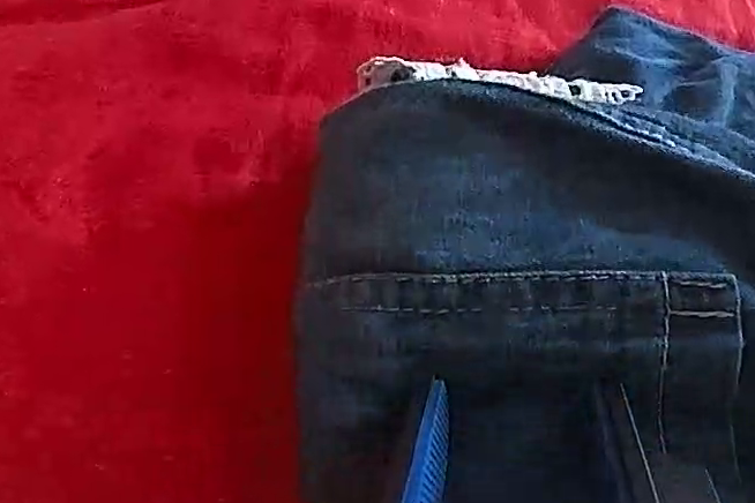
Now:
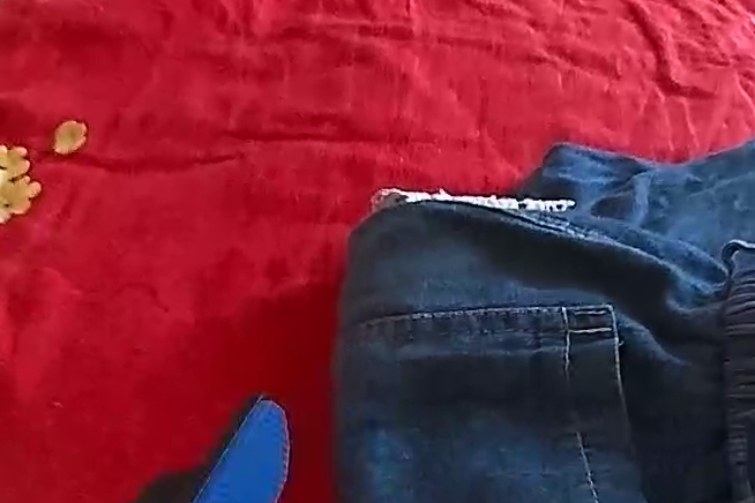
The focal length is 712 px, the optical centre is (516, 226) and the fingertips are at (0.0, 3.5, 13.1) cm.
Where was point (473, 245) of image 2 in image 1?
[515, 150]
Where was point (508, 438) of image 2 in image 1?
[565, 464]
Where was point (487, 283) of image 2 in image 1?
[541, 218]
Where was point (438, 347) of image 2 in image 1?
[468, 333]
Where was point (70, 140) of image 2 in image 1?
out of view
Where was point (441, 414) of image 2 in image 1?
[465, 424]
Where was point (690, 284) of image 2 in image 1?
out of view
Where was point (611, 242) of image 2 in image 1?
[727, 164]
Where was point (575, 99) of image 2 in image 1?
out of view
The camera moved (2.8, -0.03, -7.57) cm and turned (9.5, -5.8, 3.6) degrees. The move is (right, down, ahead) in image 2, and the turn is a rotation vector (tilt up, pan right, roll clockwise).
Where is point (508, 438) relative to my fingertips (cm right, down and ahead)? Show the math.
Same point in image 1: (565, 464)
Lens distortion: small
Corrected for the turn = (565, 464) rotated by (-9.5, 5.8, -3.6) degrees = (665, 602)
Disparity in y = 602 - 438 = 164 px
Pixels from centre = 602 - 226 = 376 px
Depth = (focal length * move down - pixels from centre * move ahead) / disparity = (712 * (-0.03) - 376 * (-7.57)) / 164 = (-21.36 - (-2846.32)) / 164 = 2824.96 / 164 = 17.2 cm
Right of the camera = (x - centre x) * depth / focal length = (508 - 516) * 17.2 / 712 = -0.2 cm
Down from the camera = (y - centre y) * depth / focal length = (438 - 226) * 17.2 / 712 = 5.1 cm
From the fingertips = (right, down, depth) - fingertips = (-0.2, 5.1, 17.2) - (0.0, 3.5, 13.1) = (-0.2, 1.6, 4.1) cm
Is that point where the fingertips would close? no
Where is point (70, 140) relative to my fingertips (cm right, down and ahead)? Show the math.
Same point in image 1: out of view, so can't triangulate
Estimated depth ~ 26.6 cm
Right of the camera ~ -19.5 cm
Down from the camera ~ -3.8 cm
From the fingertips = (right, down, depth) - fingertips = (-19.5, -3.8, 26.6) - (0.0, 3.5, 13.1) = (-19.5, -7.3, 13.5) cm
Is that point where the fingertips would close? no
